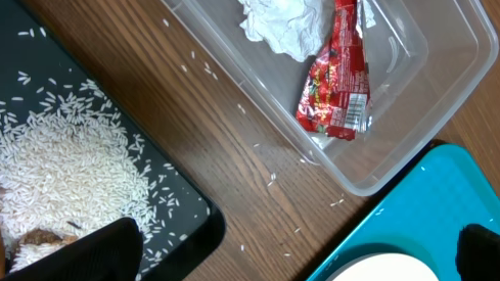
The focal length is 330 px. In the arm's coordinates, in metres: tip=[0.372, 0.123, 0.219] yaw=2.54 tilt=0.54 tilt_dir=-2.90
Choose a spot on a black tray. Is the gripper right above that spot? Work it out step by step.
Black tray: pixel (9, 52)
Where the gripper would land: (208, 142)
Error right in the picture ≈ -0.143 m
Error up in the picture ≈ 0.073 m
Picture right, in the arm's axes = (cos(yaw), sin(yaw)) = (cos(2.54), sin(2.54)) = (-0.824, 0.566)
Picture up, in the arm's axes = (-sin(yaw), cos(yaw)) = (-0.566, -0.824)
Move = error right × picture right + error up × picture up = -0.143 × (-0.824, 0.566) + 0.073 × (-0.566, -0.824) = (0.077, -0.141) m
Goal = tip + move = (0.372, 0.123) + (0.077, -0.141) = (0.449, -0.018) m
Distance to move = √(0.077² + (-0.141)²) = 0.161 m
Lined up (within 0.02 m)? 0.161 ≥ 0.02, so no
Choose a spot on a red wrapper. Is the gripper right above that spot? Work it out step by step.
Red wrapper: pixel (334, 99)
Where the gripper would land: (208, 142)
Error right in the picture ≈ 0.113 m
Error up in the picture ≈ 0.039 m
Picture right, in the arm's axes = (cos(yaw), sin(yaw)) = (cos(2.54), sin(2.54)) = (-0.824, 0.566)
Picture up, in the arm's axes = (-sin(yaw), cos(yaw)) = (-0.566, -0.824)
Move = error right × picture right + error up × picture up = 0.113 × (-0.824, 0.566) + 0.039 × (-0.566, -0.824) = (-0.115, 0.032) m
Goal = tip + move = (0.372, 0.123) + (-0.115, 0.032) = (0.257, 0.155) m
Distance to move = √((-0.115)² + 0.032²) = 0.119 m
Lined up (within 0.02 m)? 0.119 ≥ 0.02, so no
